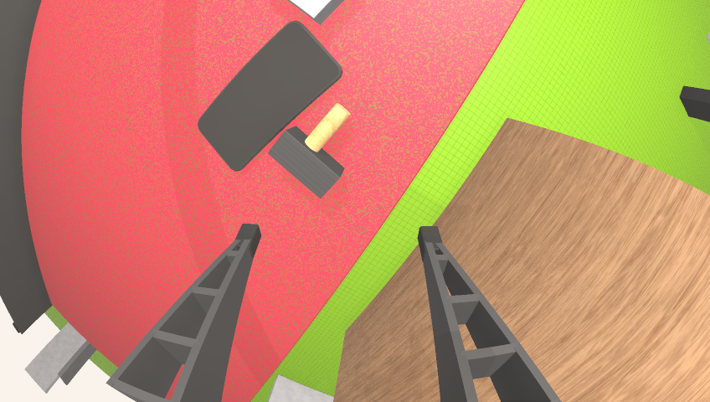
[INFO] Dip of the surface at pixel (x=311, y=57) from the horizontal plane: 0 deg
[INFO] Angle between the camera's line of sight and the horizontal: 68 deg
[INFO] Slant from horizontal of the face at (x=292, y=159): 0 deg
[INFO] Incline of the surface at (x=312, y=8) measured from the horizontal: 0 deg
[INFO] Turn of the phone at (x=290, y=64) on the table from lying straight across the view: 40 deg
